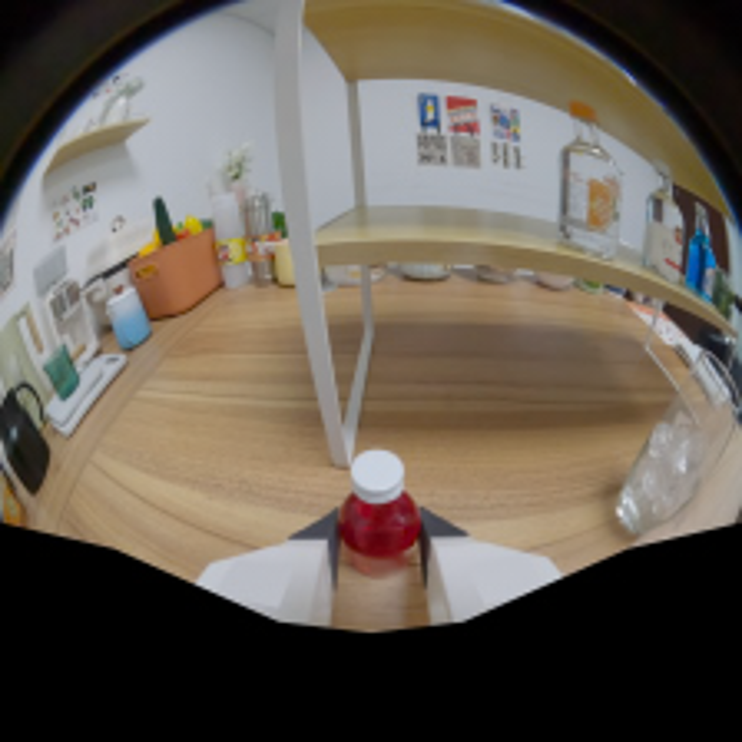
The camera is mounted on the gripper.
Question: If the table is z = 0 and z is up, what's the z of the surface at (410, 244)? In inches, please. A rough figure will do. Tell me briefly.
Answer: Measured up from the table, the surface at (410, 244) is at 6 in.

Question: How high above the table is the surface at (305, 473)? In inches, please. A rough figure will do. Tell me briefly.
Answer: Measured up from the table, the surface at (305, 473) is at 0 in.

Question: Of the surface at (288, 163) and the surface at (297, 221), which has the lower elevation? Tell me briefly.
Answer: Of the surface at (288, 163) and the surface at (297, 221), the surface at (297, 221) is lower.

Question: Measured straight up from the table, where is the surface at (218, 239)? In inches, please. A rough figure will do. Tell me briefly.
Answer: Relative to the table, the height of the surface at (218, 239) is 5 in.

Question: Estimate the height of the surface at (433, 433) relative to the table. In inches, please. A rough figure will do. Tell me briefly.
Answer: Relative to the table, the height of the surface at (433, 433) is 0 in.

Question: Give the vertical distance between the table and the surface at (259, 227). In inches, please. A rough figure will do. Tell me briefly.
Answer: Measured up from the table, the surface at (259, 227) is at 5 in.

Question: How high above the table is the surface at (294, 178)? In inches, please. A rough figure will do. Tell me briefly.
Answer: Measured up from the table, the surface at (294, 178) is at 7 in.

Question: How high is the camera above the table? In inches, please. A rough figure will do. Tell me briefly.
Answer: The lens's height over the table is 7 in.

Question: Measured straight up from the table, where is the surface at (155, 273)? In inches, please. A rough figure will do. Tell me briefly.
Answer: Relative to the table, the height of the surface at (155, 273) is 4 in.

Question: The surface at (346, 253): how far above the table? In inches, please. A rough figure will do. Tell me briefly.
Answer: Measured up from the table, the surface at (346, 253) is at 6 in.

